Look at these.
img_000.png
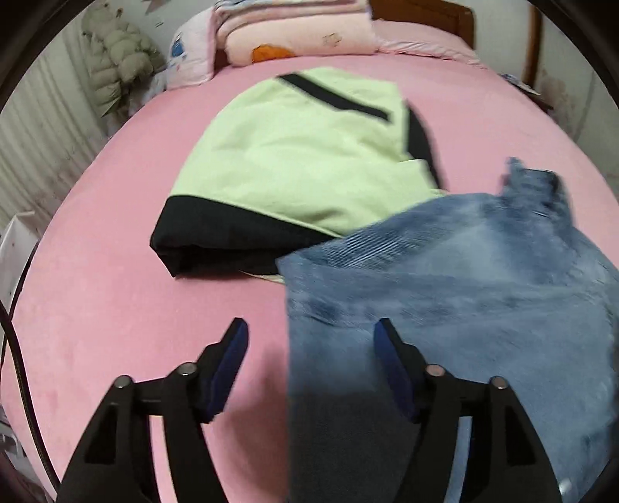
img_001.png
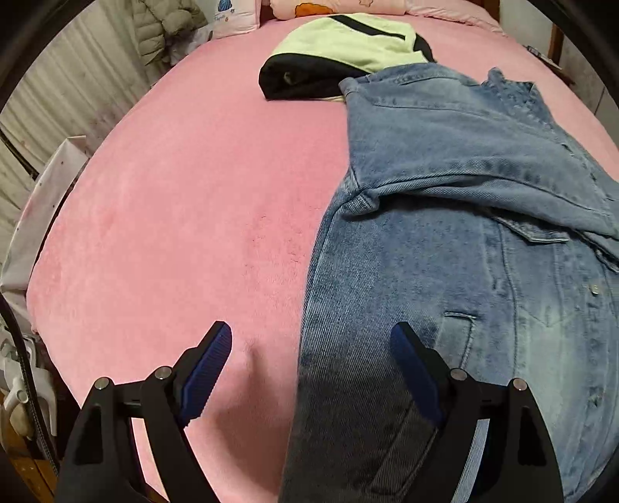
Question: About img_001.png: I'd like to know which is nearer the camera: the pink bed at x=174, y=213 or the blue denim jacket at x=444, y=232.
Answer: the blue denim jacket

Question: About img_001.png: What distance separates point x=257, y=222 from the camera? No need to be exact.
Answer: 19cm

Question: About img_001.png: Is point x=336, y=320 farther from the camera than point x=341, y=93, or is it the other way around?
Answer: point x=341, y=93

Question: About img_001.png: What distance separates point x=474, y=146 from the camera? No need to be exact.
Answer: 17cm

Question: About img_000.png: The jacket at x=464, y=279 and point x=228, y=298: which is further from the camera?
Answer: point x=228, y=298

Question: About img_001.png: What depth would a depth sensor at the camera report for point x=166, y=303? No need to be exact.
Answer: 18cm

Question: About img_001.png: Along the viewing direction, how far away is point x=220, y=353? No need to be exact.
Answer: 10cm

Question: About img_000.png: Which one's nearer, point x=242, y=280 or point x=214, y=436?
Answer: point x=214, y=436

